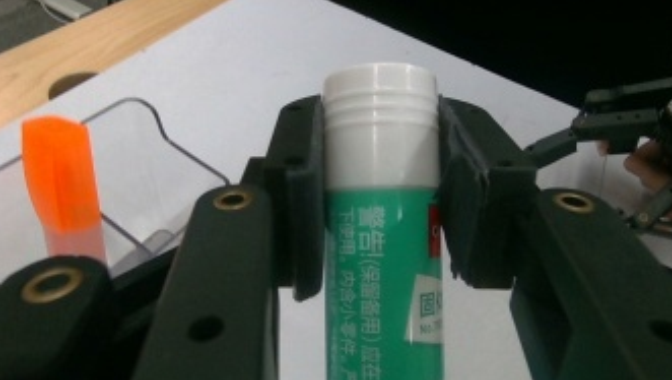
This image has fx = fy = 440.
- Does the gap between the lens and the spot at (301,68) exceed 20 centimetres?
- yes
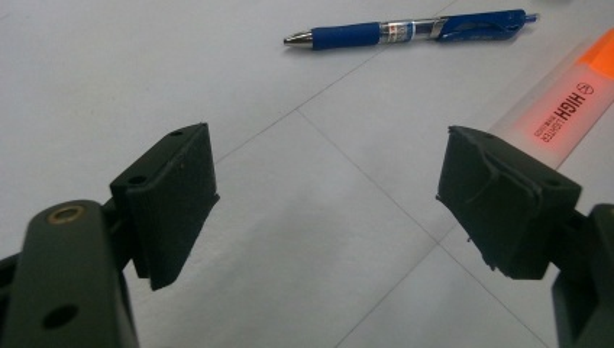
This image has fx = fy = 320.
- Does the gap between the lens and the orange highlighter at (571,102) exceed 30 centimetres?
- no
